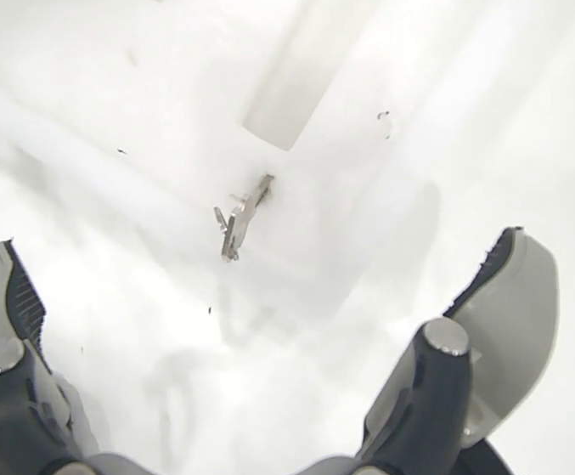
- Out of pixel x=257, y=434 and pixel x=397, y=85, which is closer in?
- Pixel x=397, y=85 sits closer.
- Out of pixel x=87, y=421 and pixel x=327, y=249, which is closer in?
- Pixel x=327, y=249 sits closer.
- Out of pixel x=145, y=472 and pixel x=53, y=271, which is closer in?
- Pixel x=145, y=472 sits closer.
- Where along the depth axis is pixel x=254, y=115, counting from the camera, in centimetres?
- It's roughly 15.4 centimetres from the lens.
- Say how far pixel x=145, y=472 is from pixel x=254, y=115. (in centimetres)
- Approximately 12.4 centimetres.
